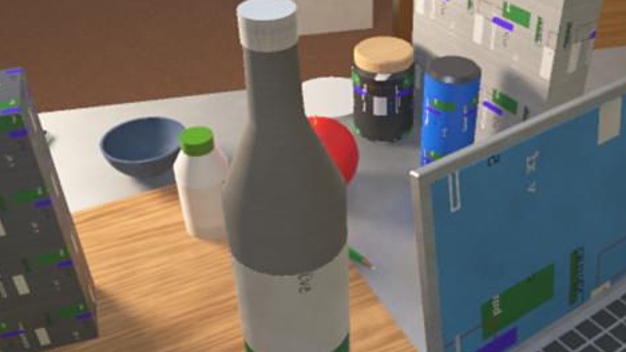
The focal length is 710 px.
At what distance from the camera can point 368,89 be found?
0.770m

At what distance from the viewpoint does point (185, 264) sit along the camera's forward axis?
66.2cm

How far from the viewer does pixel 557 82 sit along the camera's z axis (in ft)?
2.117

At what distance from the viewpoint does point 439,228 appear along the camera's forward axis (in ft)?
1.466

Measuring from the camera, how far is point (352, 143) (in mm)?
705

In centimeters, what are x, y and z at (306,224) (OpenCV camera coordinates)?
(-0.3, 2.7, 40.6)

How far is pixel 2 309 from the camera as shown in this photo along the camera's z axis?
55.1cm

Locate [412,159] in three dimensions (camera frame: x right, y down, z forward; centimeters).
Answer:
(11.1, -1.8, 78.2)

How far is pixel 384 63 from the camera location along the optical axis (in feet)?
2.461

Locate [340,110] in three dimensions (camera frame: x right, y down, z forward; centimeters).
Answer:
(3.4, -7.9, 86.7)

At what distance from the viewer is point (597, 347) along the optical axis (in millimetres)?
539

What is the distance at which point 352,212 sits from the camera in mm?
712
